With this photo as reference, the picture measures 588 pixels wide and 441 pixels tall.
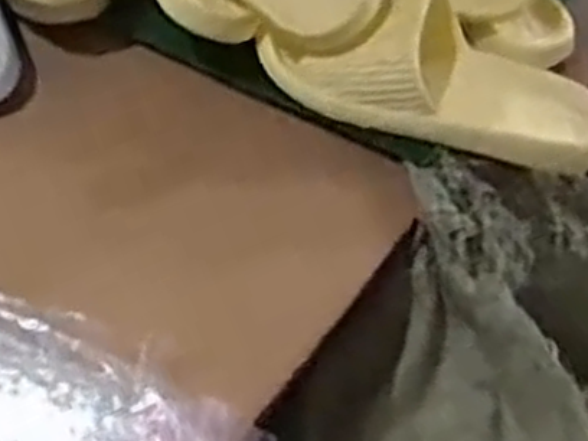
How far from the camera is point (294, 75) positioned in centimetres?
77.7

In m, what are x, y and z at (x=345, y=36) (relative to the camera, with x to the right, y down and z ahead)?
(0.035, -0.126, 0.732)

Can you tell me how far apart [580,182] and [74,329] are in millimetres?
391

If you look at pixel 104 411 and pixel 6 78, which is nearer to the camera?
pixel 104 411

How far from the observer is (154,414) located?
22.49 inches

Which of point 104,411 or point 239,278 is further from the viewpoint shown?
point 239,278

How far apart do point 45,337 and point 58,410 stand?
0.154 feet

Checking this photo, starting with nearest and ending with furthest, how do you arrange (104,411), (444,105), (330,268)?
(104,411) < (330,268) < (444,105)

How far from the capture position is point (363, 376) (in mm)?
736

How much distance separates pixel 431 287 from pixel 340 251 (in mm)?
68

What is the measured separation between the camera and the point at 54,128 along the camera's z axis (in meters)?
0.774

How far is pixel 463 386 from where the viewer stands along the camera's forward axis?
2.457 feet

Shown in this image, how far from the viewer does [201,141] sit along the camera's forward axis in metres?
0.759

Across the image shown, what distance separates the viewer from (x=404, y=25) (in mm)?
749

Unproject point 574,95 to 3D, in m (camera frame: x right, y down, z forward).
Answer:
(0.204, -0.091, 0.777)

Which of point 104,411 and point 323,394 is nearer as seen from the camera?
point 104,411

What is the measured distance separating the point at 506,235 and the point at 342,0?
0.201 meters

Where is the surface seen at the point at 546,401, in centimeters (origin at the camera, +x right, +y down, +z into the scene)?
(17.1, 12.1, 73.9)

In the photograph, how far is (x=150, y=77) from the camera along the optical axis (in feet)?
2.603

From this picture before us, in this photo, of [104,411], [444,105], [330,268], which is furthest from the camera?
[444,105]

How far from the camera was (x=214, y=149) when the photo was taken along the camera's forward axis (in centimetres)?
75.8

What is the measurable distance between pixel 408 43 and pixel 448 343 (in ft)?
0.681

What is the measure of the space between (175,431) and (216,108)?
0.912 feet
